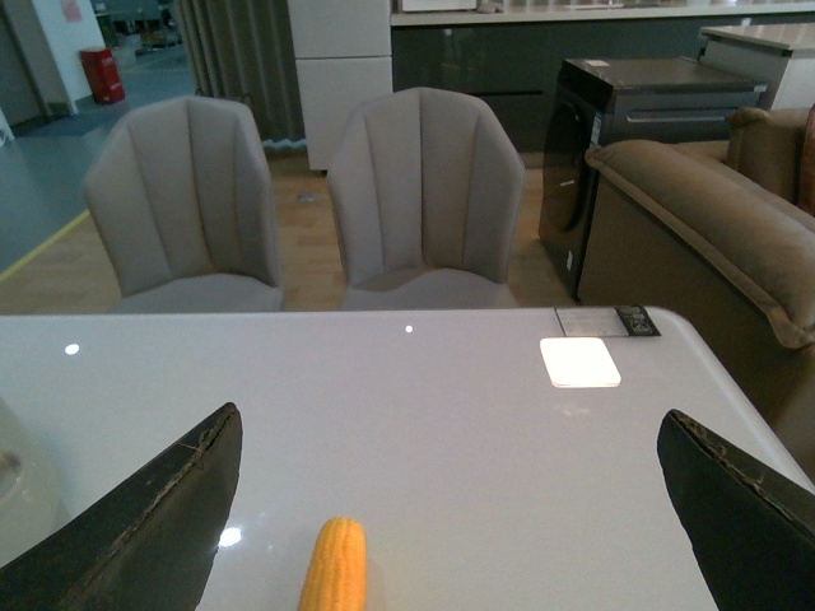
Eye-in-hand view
The lateral shift required before the jaws line up with the corn is 2.4 inches left.
From the wrist cam's viewpoint, getting the tool on the corn means going down.
The approach-axis offset between the TCP and the corn is 5.4 inches.
